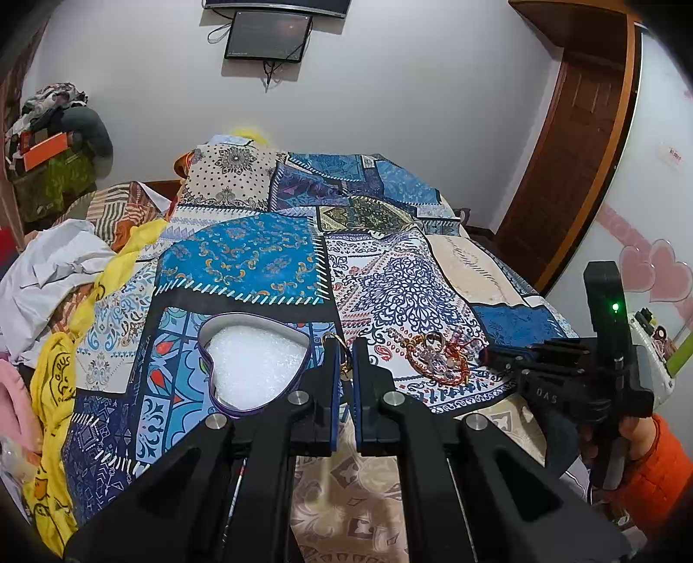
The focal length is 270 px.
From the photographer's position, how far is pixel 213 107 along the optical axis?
1081 millimetres

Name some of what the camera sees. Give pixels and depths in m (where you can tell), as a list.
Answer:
- dark screen (269,34)
- orange sleeve (658,467)
- patchwork bedspread (269,259): 0.342 m
- brown door (576,164)
- purple heart-shaped tin (256,368): 0.204 m
- small gold hoop (344,361)

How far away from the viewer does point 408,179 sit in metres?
0.837

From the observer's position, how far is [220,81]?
39.12 inches

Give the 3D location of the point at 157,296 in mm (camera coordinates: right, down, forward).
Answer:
(-223, 20, 255)

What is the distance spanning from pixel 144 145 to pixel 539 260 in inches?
107.33

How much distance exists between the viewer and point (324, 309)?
1.007 ft

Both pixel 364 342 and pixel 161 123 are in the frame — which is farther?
pixel 161 123

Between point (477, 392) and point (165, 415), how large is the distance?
0.267 meters

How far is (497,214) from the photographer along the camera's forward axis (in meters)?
2.107

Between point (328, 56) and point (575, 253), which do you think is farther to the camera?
point (328, 56)

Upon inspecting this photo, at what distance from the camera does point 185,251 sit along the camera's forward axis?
11.59 inches

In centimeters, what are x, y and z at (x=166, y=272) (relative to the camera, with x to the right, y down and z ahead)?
(-22.2, -0.8, 27.3)

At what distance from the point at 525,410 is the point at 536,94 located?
243.1 cm

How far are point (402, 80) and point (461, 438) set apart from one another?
170.7 cm

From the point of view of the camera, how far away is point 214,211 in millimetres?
531

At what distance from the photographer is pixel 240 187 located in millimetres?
561

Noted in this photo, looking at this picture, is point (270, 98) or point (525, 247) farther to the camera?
point (525, 247)
